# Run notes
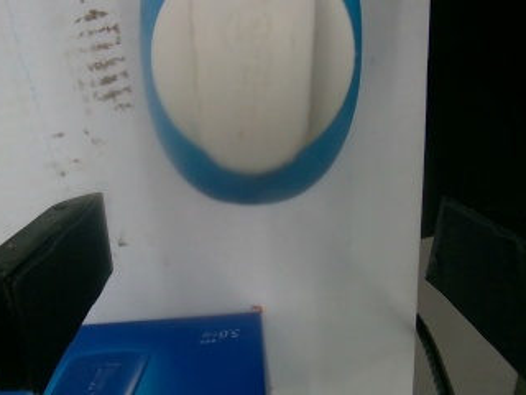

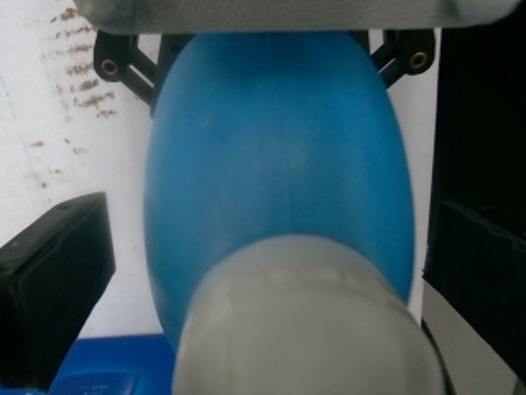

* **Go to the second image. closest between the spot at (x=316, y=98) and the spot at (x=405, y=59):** The spot at (x=316, y=98)
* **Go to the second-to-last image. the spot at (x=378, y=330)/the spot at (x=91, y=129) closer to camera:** The spot at (x=91, y=129)
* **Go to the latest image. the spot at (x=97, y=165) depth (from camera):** 258 millimeters
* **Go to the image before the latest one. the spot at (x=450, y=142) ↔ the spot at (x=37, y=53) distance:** 404 millimeters
